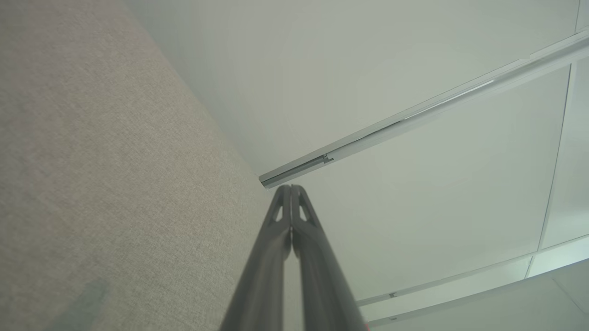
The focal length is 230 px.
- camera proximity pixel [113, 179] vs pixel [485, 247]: pixel [113, 179]
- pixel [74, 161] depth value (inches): 5.9
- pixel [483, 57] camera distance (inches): 23.7
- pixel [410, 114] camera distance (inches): 27.4
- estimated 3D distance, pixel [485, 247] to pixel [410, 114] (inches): 34.1
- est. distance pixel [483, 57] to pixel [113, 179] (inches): 33.5
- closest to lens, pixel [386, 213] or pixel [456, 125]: pixel [456, 125]
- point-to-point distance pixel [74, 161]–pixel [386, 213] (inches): 37.3
